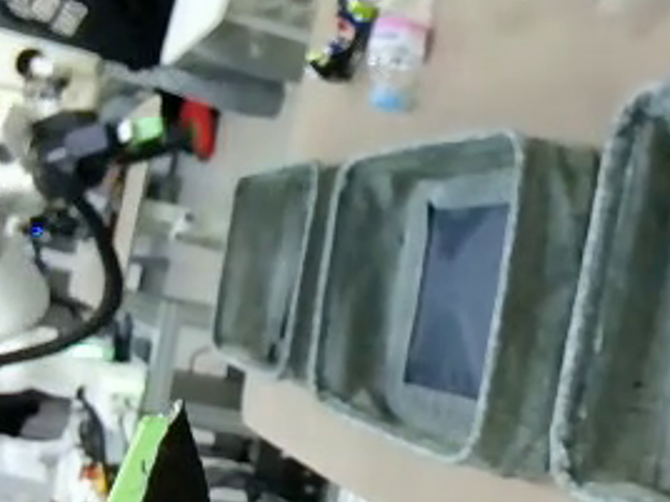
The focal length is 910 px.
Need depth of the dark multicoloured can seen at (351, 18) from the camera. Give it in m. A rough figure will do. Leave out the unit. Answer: 1.03
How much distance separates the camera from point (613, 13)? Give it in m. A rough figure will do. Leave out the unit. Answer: 0.62
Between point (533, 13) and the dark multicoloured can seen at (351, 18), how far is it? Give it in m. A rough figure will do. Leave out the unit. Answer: 0.35
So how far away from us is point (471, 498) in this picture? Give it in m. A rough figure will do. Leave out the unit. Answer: 0.67
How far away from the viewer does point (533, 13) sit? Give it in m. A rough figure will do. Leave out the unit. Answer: 0.72
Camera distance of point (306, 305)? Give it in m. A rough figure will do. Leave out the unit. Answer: 0.87
